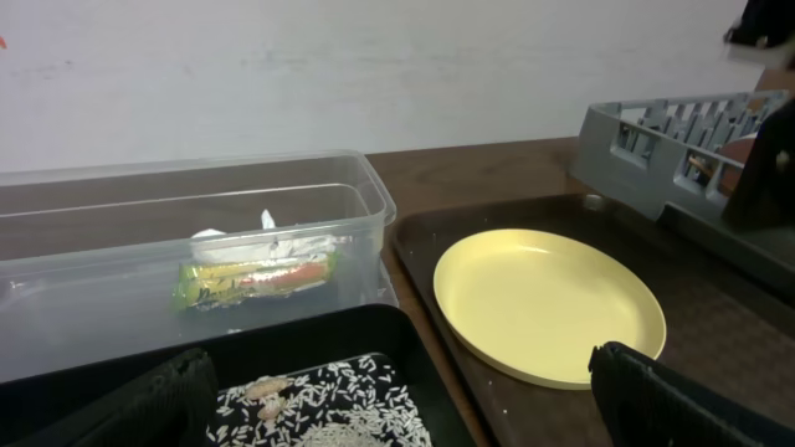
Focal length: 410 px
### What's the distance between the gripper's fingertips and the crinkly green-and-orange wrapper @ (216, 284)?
About 20.1 centimeters.

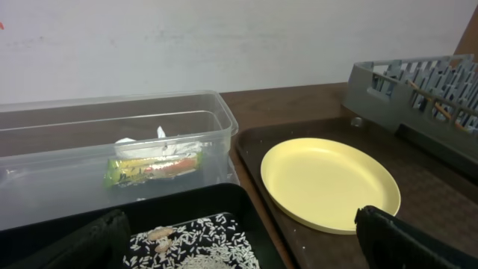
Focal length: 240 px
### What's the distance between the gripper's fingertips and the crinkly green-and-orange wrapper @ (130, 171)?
About 20.1 centimeters.

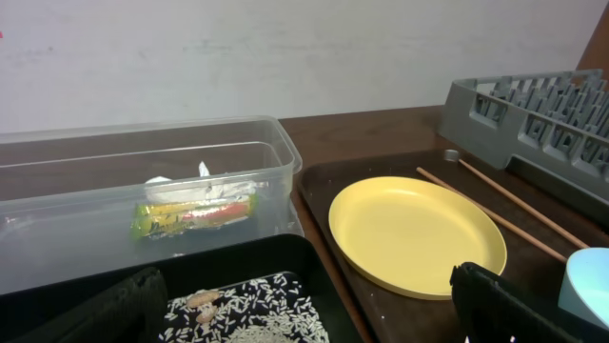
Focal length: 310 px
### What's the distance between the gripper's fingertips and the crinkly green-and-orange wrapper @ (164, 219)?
About 20.1 centimeters.

